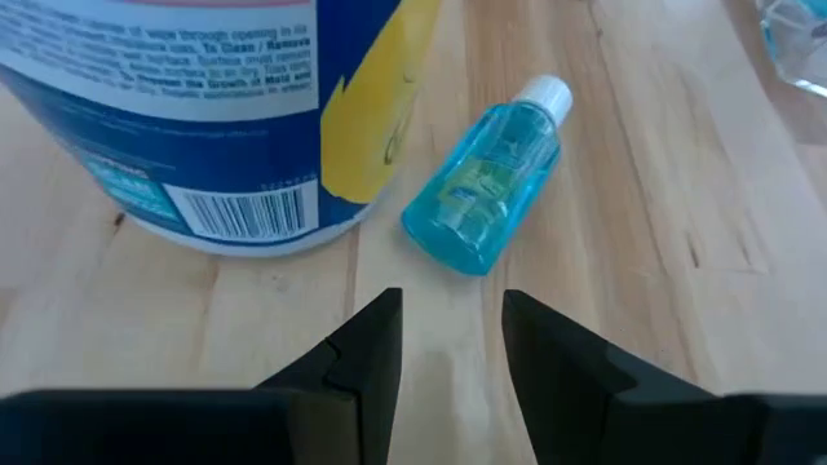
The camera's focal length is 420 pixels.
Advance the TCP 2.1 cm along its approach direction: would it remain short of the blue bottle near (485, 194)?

yep

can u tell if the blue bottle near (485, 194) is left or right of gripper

right

